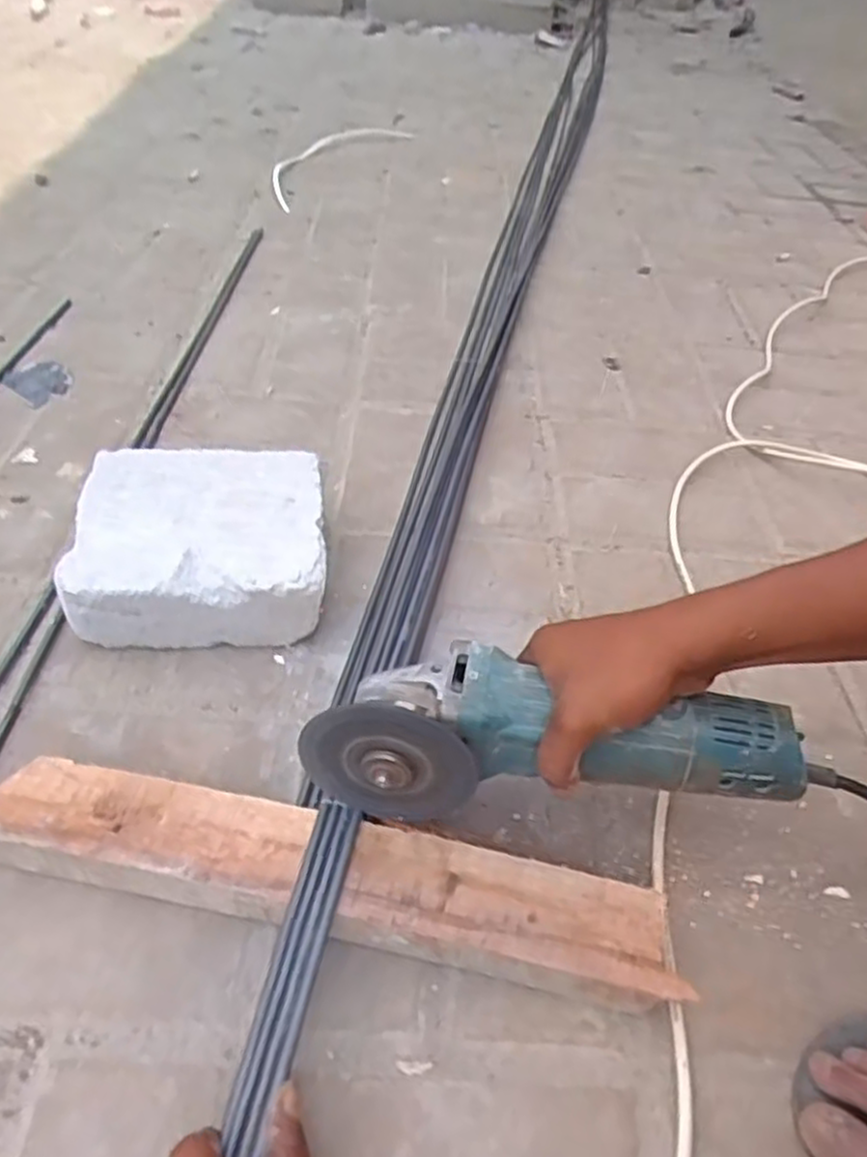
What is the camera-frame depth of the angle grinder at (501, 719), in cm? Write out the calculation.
Edges: (298, 739), (792, 712)
Actual span parallel to the image plane ~ 28.9 cm
Span in pixels = sqrt((792 - 298)**2 + (739 - 712)**2) = 495 px
Focal length ~ 760 px
Distance = focal length * actual span / span in pixels = 760 * 28.9 / 495 = 44.4 cm
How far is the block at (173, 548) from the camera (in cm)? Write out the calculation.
Edges: (54, 569), (327, 569)
Actual span parallel to the image plane ~ 22.3 cm
Span in pixels = 327 - 54 = 273 px
Distance = focal length * actual span / span in pixels = 760 * 22.3 / 273 = 62.1 cm
